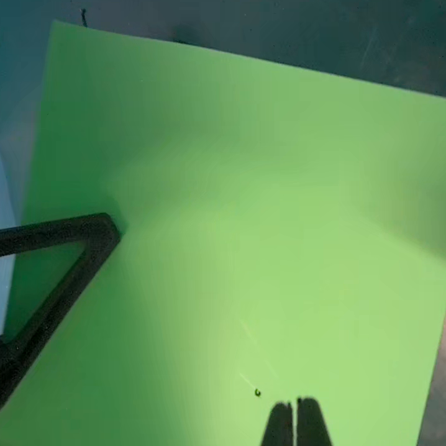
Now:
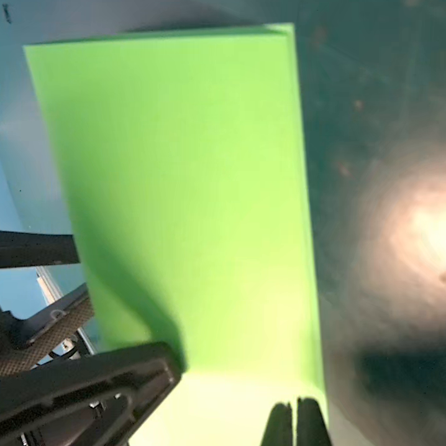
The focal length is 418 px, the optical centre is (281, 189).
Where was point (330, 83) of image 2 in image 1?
out of view
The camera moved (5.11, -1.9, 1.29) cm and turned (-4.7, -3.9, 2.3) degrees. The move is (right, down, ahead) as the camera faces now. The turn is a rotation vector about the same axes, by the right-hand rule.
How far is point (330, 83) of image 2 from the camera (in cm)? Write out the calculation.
Same point in image 1: out of view, so can't triangulate
Estimated depth ≈ 6.9 cm
